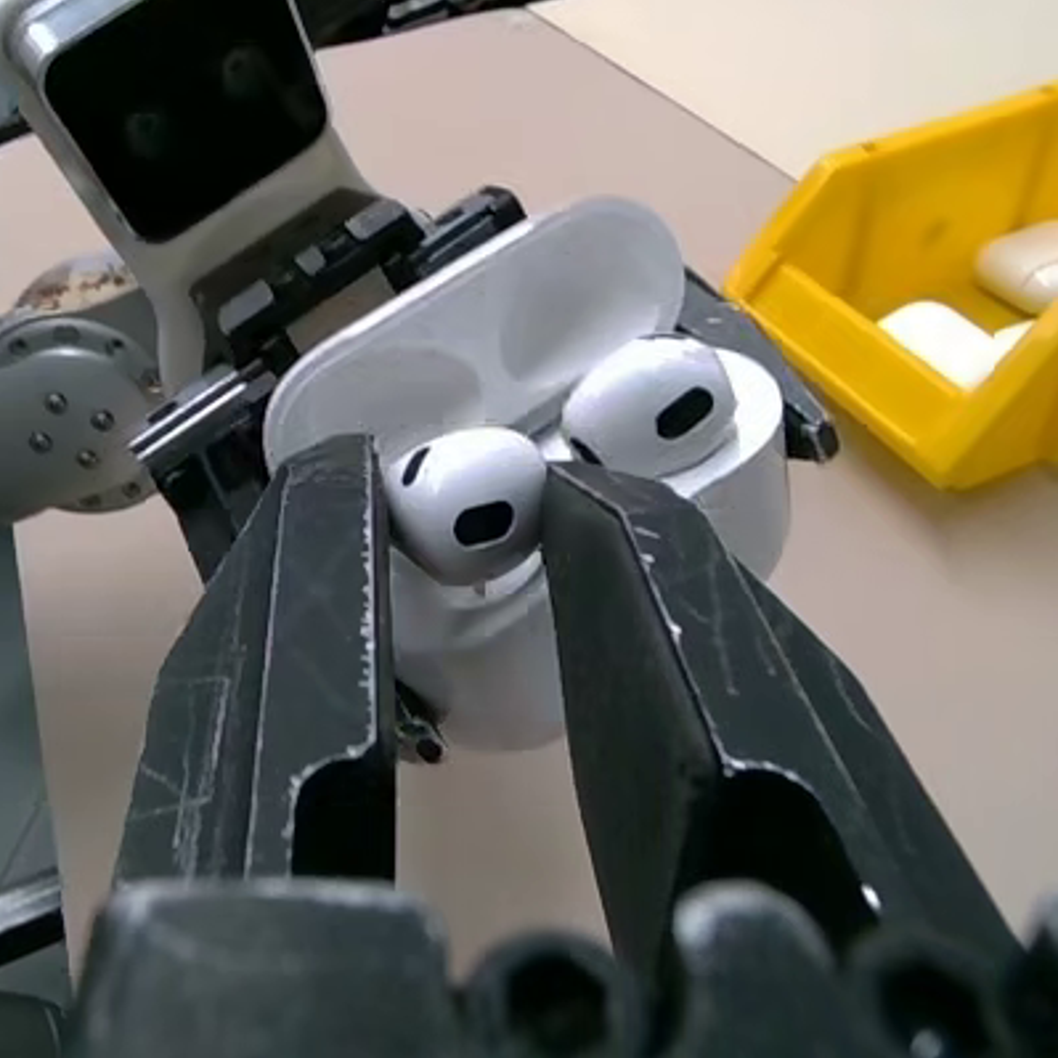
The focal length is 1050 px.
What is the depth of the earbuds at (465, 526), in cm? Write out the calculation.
Physical size ~ 1.6 cm
Edges: (465, 430), (465, 584)
Apparent size = 584 - 430 = 154 px
Distance from the camera = focal length * physical size / apparent size = 1050 * 1.6 / 154 = 10.9 cm
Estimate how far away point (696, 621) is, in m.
0.069
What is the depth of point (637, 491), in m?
0.083
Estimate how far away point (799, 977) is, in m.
0.047
